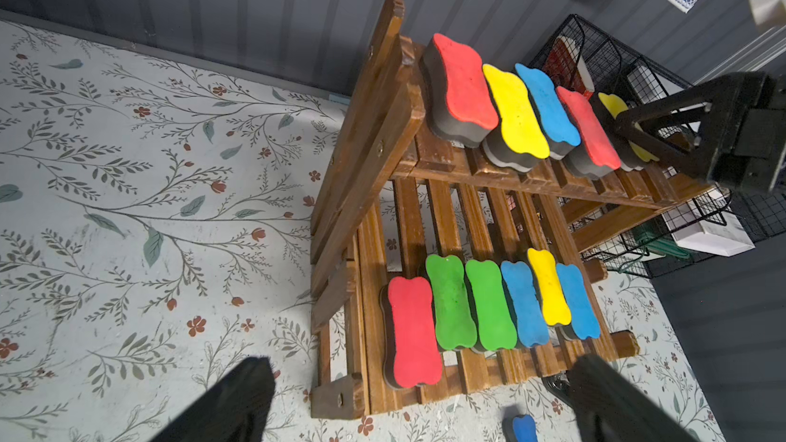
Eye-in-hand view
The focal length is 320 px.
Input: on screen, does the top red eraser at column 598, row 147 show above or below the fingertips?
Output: above
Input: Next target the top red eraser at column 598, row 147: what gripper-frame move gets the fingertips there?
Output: 130 millimeters to the right, 12 millimeters up and 154 millimeters forward
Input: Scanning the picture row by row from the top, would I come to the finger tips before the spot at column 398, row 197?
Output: no
